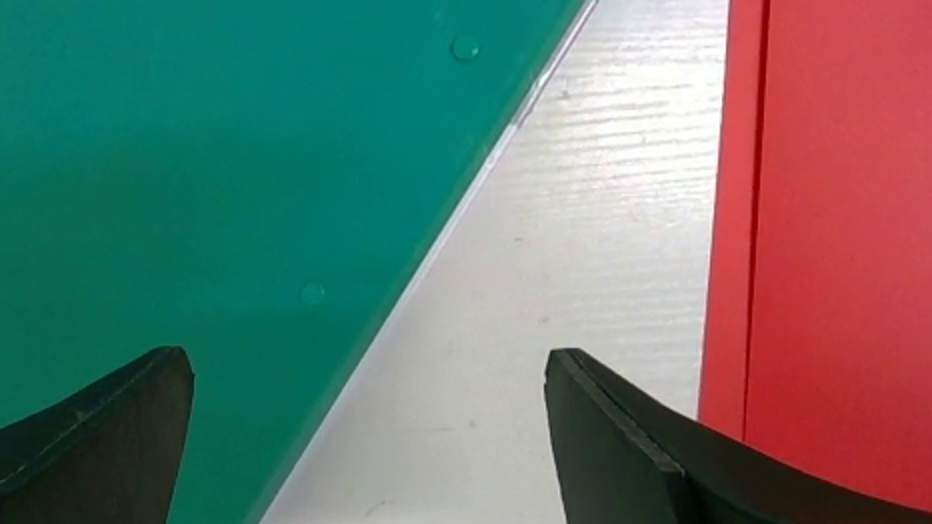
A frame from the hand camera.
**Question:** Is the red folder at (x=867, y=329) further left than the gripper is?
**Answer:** no

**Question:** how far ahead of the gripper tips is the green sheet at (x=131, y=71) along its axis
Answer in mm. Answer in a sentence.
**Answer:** To be level with the green sheet at (x=131, y=71), the gripper must still advance 117 millimetres.

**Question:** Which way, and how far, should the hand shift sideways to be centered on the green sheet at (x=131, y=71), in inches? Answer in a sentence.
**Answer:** Taken left-right from the claw, the green sheet at (x=131, y=71) is located 2.9 inches left.

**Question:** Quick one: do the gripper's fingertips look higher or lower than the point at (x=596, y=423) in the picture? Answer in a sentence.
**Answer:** In the picture, the gripper's fingertips appear higher than the point at (x=596, y=423).

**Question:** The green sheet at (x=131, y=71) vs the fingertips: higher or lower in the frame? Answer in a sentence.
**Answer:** The green sheet at (x=131, y=71) is higher in the frame.

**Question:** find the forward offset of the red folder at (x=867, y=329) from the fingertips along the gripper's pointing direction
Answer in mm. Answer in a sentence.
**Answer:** The along-axis distance from the fingertips to the red folder at (x=867, y=329) works out to 61 millimetres.

